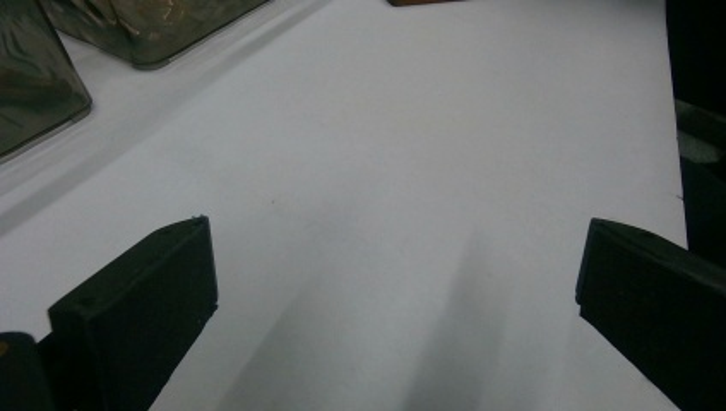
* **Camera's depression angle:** 52 degrees
